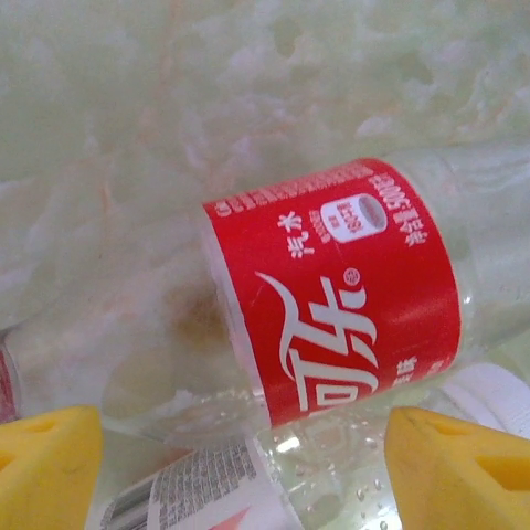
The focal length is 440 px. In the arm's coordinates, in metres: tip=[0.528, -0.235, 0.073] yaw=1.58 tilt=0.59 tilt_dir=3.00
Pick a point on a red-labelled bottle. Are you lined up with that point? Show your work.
Red-labelled bottle: at (338, 298)
Where the gripper would land: (243, 400)
Gap right in the picture ~ 0.018 m
Gap up in the picture ~ 0.022 m
Picture right, in the arm's axes = (cos(yaw), sin(yaw)) = (cos(1.58), sin(1.58)) = (-0.009, 1.000)
Picture up, in the arm's axes = (-sin(yaw), cos(yaw)) = (-1.000, -0.009)
Move = gap right * picture right + gap up * picture up = 0.018 * (-0.009, 1.000) + 0.022 * (-1.000, -0.009) = (-0.022, 0.018) m
Target = tip + move = (0.528, -0.235) + (-0.022, 0.018) = (0.506, -0.217) m
Length of the move = sqrt((-0.022)**2 + 0.018**2) = 0.028 m
Lined up (within 0.02 m)? 0.028 >= 0.02, so no
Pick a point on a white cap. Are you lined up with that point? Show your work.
White cap: at (499, 398)
Where the gripper would land: (243, 400)
Gap right in the picture ~ 0.069 m
Gap up in the picture ~ -0.004 m
Picture right, in the arm's axes = (cos(yaw), sin(yaw)) = (cos(1.58), sin(1.58)) = (-0.009, 1.000)
Picture up, in the arm's axes = (-sin(yaw), cos(yaw)) = (-1.000, -0.009)
Move = gap right * picture right + gap up * picture up = 0.069 * (-0.009, 1.000) + (-0.004) * (-1.000, -0.009) = (0.003, 0.069) m
Target = tip + move = (0.528, -0.235) + (0.003, 0.069) = (0.531, -0.166) m
Length of the move = sqrt(0.003**2 + 0.069**2) = 0.069 m
Lined up (within 0.02 m)? 0.069 >= 0.02, so no
